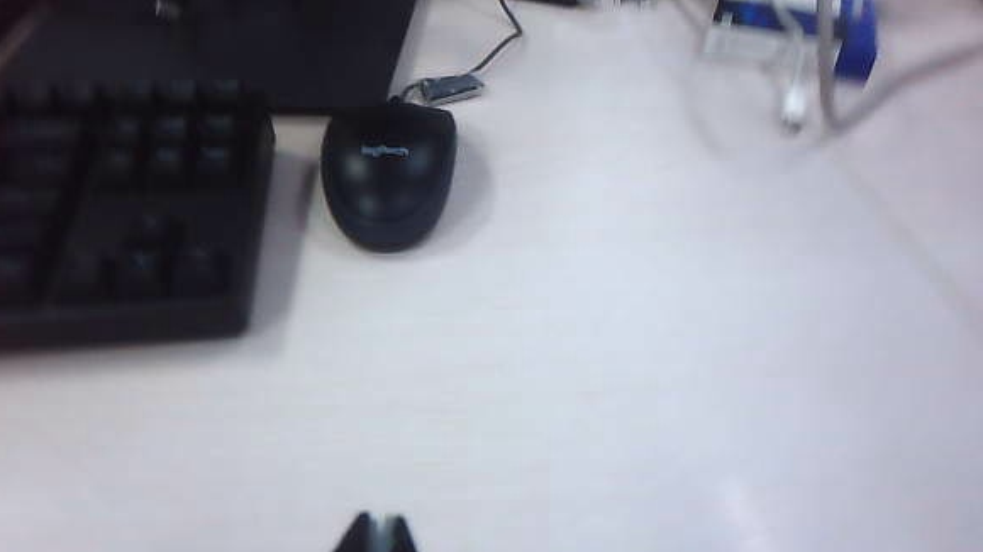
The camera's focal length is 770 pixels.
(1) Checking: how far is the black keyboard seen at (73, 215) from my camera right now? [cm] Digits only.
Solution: 29.8
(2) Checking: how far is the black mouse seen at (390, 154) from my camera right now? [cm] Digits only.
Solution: 32.7
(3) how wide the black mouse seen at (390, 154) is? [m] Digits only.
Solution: 0.055
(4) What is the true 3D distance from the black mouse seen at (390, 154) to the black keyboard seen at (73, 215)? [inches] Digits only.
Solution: 4.9
